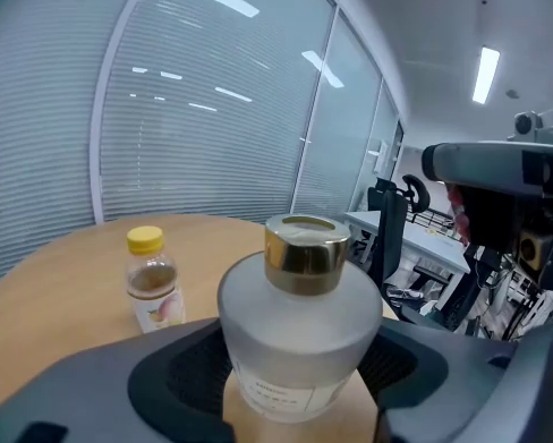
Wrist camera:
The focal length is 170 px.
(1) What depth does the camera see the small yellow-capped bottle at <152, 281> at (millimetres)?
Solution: Approximately 169 mm.
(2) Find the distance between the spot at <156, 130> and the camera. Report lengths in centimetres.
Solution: It's 56.1 cm away.
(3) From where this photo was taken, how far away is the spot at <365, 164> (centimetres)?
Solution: 192.6 cm.
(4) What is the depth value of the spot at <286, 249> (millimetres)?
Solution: That's 48 mm.
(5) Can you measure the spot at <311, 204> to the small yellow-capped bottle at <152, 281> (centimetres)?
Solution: Close to 132.9 cm.
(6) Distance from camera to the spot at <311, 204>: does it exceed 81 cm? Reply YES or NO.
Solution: YES
